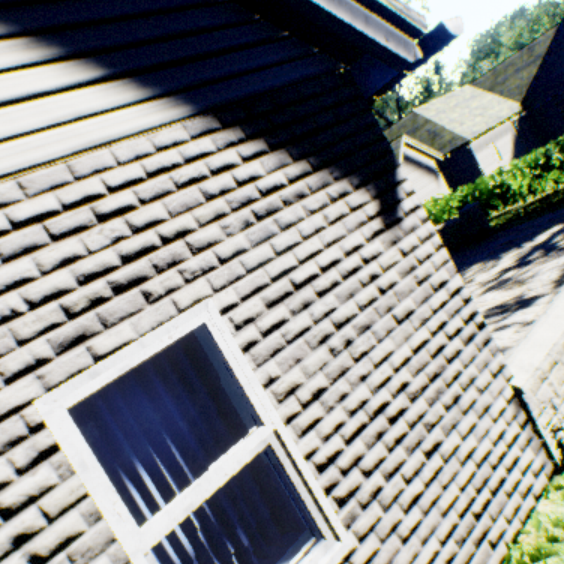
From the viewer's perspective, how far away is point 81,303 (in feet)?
6.97

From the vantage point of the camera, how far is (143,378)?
8.45ft

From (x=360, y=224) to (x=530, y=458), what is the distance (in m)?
2.24

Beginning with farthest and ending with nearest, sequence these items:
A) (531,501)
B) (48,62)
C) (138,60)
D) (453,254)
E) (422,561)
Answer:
(453,254)
(531,501)
(422,561)
(138,60)
(48,62)

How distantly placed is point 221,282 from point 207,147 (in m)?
0.81

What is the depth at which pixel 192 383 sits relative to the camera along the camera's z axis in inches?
107

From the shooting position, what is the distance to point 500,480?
358cm

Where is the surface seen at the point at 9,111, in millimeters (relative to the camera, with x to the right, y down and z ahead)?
(-1288, -799, 2185)

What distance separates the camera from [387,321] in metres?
3.34

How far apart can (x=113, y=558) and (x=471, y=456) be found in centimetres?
257

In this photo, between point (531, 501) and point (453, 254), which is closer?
point (531, 501)

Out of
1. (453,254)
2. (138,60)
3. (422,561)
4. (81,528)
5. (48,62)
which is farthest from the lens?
(453,254)

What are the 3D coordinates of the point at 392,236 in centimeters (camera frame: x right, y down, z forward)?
(76, -30, 362)

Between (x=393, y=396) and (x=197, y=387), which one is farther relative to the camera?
(x=393, y=396)

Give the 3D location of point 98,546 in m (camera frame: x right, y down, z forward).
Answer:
(-0.78, 1.13, 1.86)

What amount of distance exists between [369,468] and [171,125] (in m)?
2.31

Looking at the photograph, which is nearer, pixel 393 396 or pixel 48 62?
pixel 48 62

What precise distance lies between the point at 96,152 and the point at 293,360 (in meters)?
1.55

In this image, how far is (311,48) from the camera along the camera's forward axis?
366cm

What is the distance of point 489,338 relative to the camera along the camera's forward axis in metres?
3.98

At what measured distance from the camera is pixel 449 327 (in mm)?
3715

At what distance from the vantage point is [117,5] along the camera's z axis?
9.01 feet

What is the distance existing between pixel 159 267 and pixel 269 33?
6.42 ft
